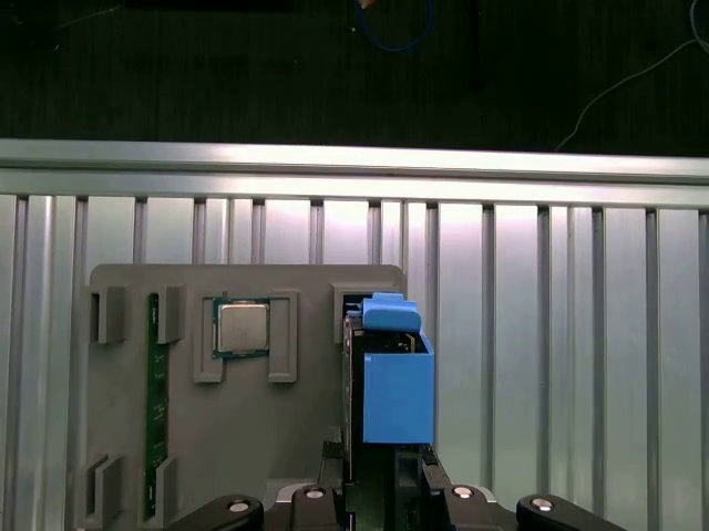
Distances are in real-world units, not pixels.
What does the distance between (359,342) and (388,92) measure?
108.6cm

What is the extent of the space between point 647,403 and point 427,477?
0.264 m

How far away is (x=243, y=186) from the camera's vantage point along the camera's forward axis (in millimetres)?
296

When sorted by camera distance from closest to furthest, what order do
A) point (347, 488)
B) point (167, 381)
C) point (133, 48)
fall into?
point (347, 488) < point (167, 381) < point (133, 48)

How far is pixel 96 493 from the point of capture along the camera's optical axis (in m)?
0.257

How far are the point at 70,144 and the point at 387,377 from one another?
285mm

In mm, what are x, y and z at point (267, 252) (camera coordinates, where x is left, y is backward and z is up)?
(59, -295, 12)

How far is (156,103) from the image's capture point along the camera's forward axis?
3.543 feet

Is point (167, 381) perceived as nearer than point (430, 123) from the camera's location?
Yes

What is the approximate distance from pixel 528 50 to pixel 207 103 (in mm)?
841

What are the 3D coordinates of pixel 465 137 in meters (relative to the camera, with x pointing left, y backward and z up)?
(-0.284, -1.116, 0.339)

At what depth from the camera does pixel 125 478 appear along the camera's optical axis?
0.911 ft

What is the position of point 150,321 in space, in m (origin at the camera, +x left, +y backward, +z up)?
(0.121, -0.258, -0.030)

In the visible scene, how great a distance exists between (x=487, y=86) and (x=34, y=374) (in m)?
1.145

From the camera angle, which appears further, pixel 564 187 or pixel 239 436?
pixel 564 187

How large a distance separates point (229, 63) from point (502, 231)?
1014mm

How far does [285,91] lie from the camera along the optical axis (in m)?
1.092

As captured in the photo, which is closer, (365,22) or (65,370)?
(65,370)

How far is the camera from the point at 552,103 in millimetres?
1139

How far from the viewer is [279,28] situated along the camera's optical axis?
1.096 m

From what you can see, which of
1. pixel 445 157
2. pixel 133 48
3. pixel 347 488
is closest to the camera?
pixel 347 488

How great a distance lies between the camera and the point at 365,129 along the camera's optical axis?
109.9cm

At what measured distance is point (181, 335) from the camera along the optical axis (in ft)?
0.917
